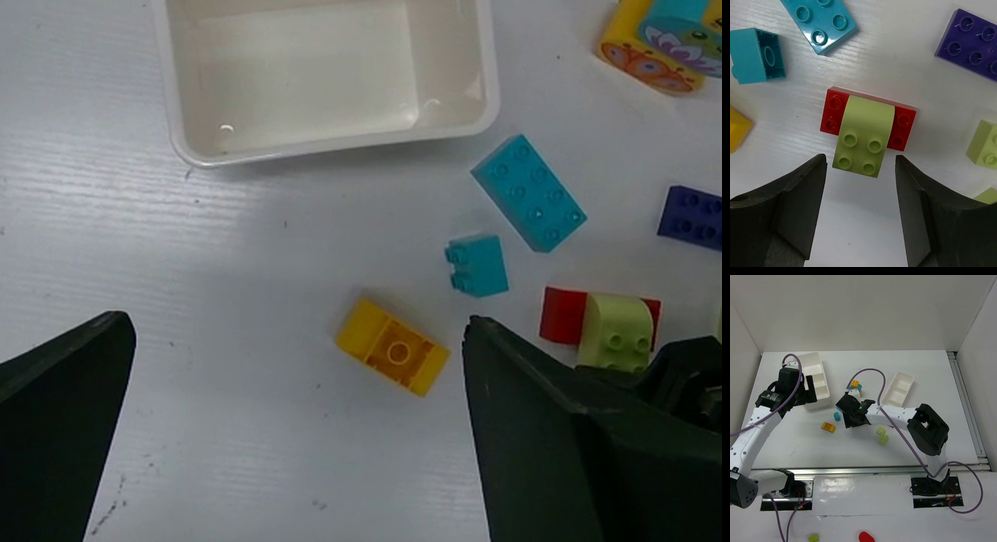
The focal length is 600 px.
The camera's distance to the point at (395, 331) comes out to 0.343 metres.
Comparing the long divided tray near (328, 146) with the point at (635, 157), the object at greater depth is the point at (635, 157).
The point at (151, 400) is at a depth of 0.343 metres.
The point at (626, 23) has a depth from the camera of 0.339 metres.
